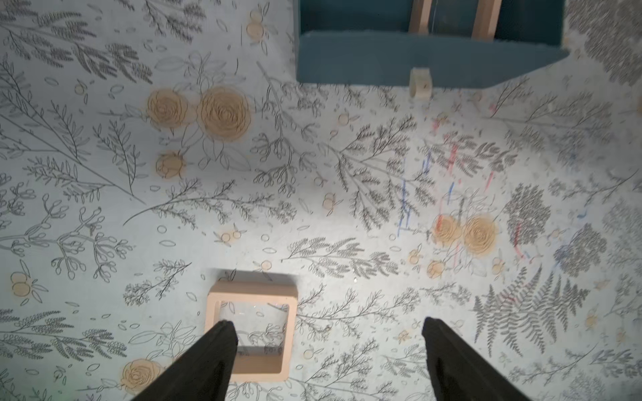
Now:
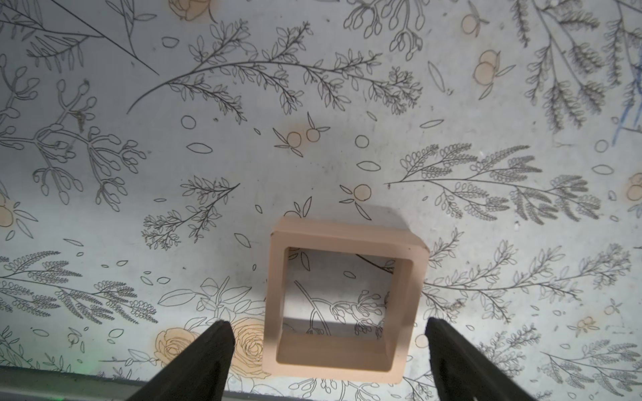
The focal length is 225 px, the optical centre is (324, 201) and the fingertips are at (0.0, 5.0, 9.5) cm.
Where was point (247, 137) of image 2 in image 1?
[198, 237]
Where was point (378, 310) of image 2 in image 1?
[278, 336]
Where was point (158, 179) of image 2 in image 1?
[138, 261]
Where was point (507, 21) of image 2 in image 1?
[336, 180]
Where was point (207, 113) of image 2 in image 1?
[174, 224]
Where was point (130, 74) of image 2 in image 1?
[128, 204]
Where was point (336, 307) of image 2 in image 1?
[252, 336]
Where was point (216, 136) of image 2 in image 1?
[178, 236]
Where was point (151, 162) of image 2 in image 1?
[135, 252]
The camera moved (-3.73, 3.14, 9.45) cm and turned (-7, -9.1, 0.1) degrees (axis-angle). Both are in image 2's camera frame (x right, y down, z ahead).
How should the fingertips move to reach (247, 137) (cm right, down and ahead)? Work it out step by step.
Match in image 1: (198, 237)
Lens distortion: small, but non-square pixels can throw off triangulation
Depth by eye ≈ 10.4 cm
Right of the camera ≈ -3.6 cm
Down from the camera ≈ -2.8 cm
Offset = (right, down, depth) − fingertips = (-3.6, -2.8, 10.4) − (0.0, 5.0, 9.5) = (-3.6, -7.8, 0.9) cm
If I closed now, would that point be between the fingertips? no
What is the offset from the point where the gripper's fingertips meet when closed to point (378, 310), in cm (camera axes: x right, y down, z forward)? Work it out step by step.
Match in image 1: (278, 336)
Lens distortion: small
With the camera's turn undone = (278, 336) rotated by (7, 9.1, -0.1) degrees = (316, 299)
Parallax in x = 316 − 378 = -62 px
Pixels from centre = 316 − 324 = -8 px
Depth = (focal length × move right − pixels from centre × move ahead) ÷ parallax = (225 × (-3.73) − (-8) × 9.45) ÷ (-62) = (-839.25 − (-75.6)) ÷ (-62) = -763.65 ÷ (-62) = 12.3 cm
Right of the camera ≈ 2.9 cm
Down from the camera ≈ 5.6 cm
Offset = (right, down, depth) − fingertips = (2.9, 5.6, 12.3) − (0.0, 5.0, 9.5) = (2.9, 0.6, 2.8) cm
If I closed now, would that point be between the fingertips? no
